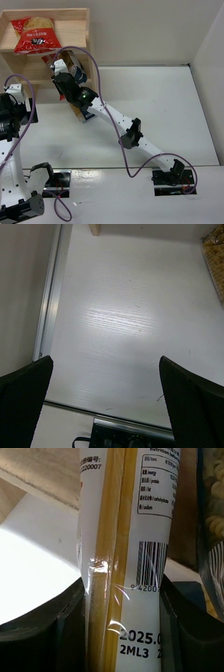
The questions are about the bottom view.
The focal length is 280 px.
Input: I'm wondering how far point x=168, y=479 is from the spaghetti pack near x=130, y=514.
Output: approx 2.4cm
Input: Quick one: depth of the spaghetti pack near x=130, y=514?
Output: 11.6cm.
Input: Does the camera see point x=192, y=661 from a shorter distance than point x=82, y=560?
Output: yes
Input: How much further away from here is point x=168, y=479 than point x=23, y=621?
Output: That's about 3.5cm.
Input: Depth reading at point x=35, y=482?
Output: About 19.4cm from the camera.
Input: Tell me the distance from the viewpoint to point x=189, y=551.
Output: Around 17.2cm.
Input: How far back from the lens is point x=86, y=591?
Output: It's 11.3cm away.
